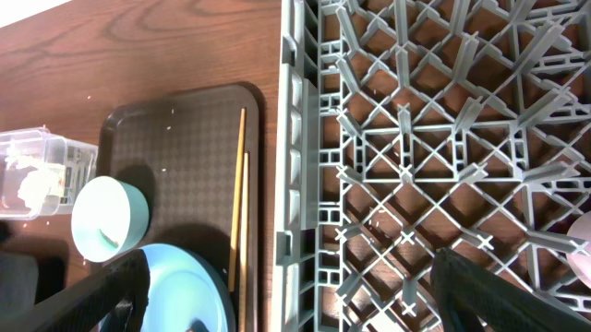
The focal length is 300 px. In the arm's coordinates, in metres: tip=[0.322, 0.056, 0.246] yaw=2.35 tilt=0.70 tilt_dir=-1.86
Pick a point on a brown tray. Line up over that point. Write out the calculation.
Brown tray: at (167, 148)
Spot straight below the gripper: (380, 234)
Error right in the picture ~ -0.306 m
Error up in the picture ~ 0.118 m
Picture right, in the arm's axes = (cos(yaw), sin(yaw)) = (cos(2.35), sin(2.35)) = (-0.703, 0.711)
Picture up, in the arm's axes = (-sin(yaw), cos(yaw)) = (-0.711, -0.703)
Move = error right * picture right + error up * picture up = -0.306 * (-0.703, 0.711) + 0.118 * (-0.711, -0.703) = (0.131, -0.301) m
Target = tip + move = (0.322, 0.056) + (0.131, -0.301) = (0.453, -0.245) m
Distance to move = sqrt(0.131**2 + (-0.301)**2) = 0.328 m
Already lined up (within 0.02 m)? 0.328 >= 0.02, so no
